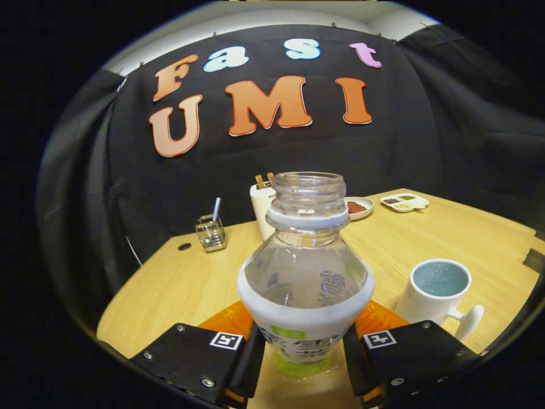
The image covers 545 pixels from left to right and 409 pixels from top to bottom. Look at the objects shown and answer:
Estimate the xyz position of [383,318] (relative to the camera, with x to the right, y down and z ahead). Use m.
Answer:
(0.062, 0.078, 0.075)

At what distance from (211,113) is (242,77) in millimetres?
234

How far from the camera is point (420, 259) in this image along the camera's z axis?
274 millimetres

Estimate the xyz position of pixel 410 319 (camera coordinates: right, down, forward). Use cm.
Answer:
(14.9, 15.1, 12.6)

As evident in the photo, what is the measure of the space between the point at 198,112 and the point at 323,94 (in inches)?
21.37

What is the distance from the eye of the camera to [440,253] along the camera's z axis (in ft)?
0.872

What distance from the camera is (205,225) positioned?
1.674ft

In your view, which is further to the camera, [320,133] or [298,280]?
[320,133]

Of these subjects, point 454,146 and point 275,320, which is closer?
point 275,320

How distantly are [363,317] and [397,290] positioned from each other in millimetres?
227

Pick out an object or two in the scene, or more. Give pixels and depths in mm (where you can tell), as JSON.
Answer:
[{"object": "wire holder", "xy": [210, 232]}, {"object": "small dish", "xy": [359, 207]}, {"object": "white cup", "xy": [439, 295]}, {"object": "clear plastic bottle", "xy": [305, 272]}, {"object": "white container", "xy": [261, 207], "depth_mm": 449}, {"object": "divided condiment tray", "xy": [405, 201], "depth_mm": 523}]

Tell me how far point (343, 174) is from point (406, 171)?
0.380 m

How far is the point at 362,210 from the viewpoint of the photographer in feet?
1.760

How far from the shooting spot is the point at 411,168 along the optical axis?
0.768 meters

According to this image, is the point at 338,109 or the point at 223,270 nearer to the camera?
the point at 223,270

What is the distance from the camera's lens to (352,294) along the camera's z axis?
0.068m

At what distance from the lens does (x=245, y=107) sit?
0.664 m

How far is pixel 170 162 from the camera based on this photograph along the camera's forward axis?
70.2 centimetres
